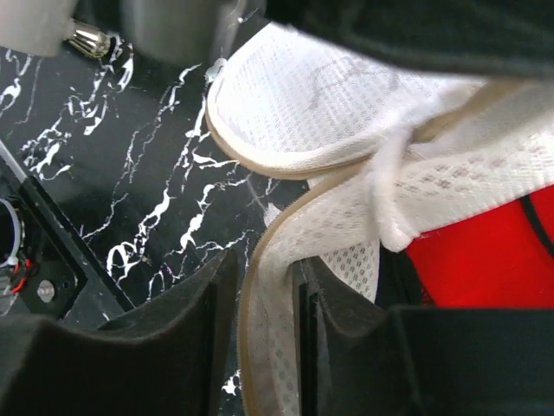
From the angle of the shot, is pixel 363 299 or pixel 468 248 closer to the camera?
pixel 363 299

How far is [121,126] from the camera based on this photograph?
0.308 metres

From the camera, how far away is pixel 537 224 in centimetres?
18.7

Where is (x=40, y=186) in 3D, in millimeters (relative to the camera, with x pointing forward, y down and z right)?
(351, -20, -220)

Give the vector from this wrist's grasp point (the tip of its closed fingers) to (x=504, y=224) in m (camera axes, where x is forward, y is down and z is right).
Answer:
(0.042, -0.010, 0.123)

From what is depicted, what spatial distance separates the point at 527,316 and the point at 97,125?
346mm

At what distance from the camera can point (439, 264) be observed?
0.203m

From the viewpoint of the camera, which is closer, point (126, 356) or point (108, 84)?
point (126, 356)

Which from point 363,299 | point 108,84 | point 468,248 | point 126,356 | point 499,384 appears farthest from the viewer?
point 108,84

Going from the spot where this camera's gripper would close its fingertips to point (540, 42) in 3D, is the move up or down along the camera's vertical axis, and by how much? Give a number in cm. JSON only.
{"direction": "up", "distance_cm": 4.4}

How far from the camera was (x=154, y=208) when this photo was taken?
0.956ft

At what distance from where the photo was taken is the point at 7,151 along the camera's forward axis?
37.8 centimetres

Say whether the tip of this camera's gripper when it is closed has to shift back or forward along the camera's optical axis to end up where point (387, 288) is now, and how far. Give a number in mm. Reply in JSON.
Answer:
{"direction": "forward", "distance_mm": 65}

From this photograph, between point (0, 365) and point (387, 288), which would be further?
point (387, 288)

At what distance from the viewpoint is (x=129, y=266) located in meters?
0.301

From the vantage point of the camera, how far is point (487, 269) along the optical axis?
19.3 cm

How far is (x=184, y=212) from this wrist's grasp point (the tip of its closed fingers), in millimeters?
145

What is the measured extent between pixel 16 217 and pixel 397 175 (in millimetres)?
351

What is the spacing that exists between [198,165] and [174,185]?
0.086ft

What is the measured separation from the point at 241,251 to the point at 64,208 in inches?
7.31

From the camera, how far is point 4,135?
1.236ft

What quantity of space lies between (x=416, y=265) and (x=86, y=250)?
0.267 metres

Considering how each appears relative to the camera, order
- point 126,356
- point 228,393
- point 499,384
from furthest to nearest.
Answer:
point 228,393 → point 126,356 → point 499,384

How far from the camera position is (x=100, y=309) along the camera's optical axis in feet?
1.030

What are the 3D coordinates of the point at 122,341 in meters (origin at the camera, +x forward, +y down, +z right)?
(0.062, 0.022, -0.026)

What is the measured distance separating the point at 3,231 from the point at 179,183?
179 mm

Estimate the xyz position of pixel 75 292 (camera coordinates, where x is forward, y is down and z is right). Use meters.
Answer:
(0.323, 0.073, -0.173)
